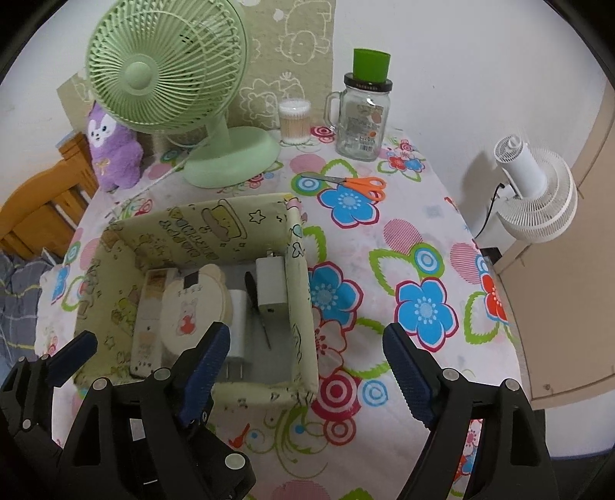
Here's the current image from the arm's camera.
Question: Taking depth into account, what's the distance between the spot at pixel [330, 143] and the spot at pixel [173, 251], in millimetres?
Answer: Roughly 329 mm.

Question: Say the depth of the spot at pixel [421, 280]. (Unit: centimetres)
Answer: Roughly 25.0 cm.

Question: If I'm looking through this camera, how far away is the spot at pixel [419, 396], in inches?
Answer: Roughly 2.8 in.

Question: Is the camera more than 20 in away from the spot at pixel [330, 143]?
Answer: No.

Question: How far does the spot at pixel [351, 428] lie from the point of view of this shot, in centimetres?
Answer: Roughly 17.5 cm.

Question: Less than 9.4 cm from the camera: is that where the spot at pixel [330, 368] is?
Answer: No.

